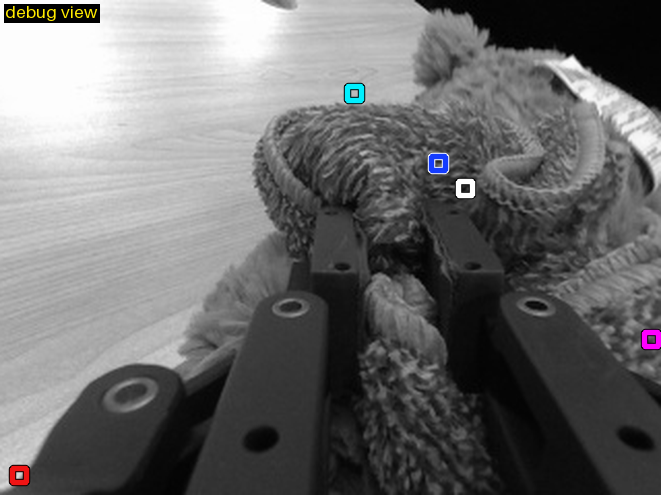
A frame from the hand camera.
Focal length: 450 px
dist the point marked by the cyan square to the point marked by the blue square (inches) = 10.8
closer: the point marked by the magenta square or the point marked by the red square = point marked by the magenta square
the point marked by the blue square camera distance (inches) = 4.8
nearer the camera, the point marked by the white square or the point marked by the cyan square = point marked by the white square
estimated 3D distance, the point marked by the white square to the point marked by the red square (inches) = 6.2
